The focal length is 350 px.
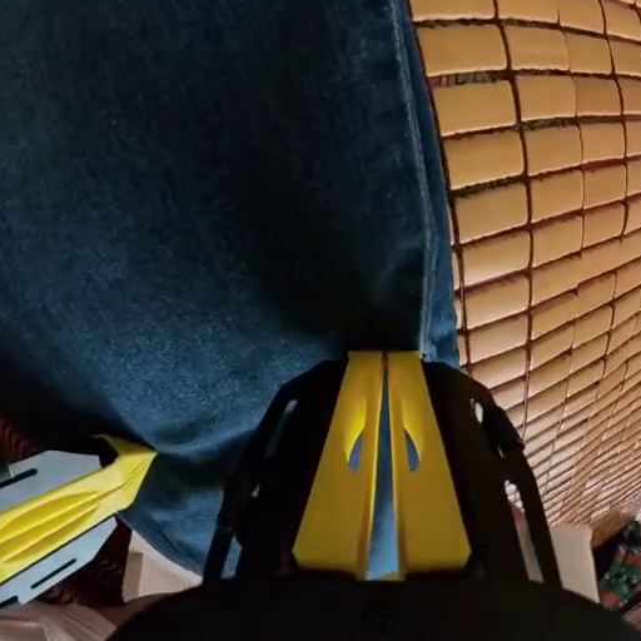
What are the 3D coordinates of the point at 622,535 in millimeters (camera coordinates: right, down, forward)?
(538, 393, 403)

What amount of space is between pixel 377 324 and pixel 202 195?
0.070 m

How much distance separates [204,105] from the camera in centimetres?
8.2

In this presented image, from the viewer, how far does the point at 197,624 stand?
42mm

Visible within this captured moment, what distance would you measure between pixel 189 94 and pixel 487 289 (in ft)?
0.387

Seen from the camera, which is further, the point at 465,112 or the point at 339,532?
the point at 465,112

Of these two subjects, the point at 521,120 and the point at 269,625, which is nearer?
the point at 269,625

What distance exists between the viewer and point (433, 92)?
0.089 m

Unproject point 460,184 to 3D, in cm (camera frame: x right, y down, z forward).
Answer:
(4.4, -4.5, 10.3)

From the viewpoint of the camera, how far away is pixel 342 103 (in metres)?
0.085

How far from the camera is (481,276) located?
0.120m

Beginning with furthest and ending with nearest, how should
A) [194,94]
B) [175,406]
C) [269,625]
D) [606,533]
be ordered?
[606,533] → [175,406] → [194,94] → [269,625]

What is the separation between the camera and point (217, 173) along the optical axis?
92mm

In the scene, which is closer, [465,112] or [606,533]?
[465,112]

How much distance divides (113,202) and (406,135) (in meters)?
0.085

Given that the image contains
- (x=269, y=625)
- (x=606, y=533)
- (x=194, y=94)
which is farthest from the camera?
(x=606, y=533)

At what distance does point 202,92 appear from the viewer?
8.0 centimetres

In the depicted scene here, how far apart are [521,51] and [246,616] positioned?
0.518 feet

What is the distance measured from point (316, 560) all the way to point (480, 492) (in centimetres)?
3.6

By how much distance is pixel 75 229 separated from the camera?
0.091 metres

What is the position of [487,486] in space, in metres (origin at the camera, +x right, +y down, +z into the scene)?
(0.035, 0.035, 0.064)

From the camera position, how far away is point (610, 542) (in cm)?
40.9

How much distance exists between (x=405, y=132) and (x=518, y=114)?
43mm
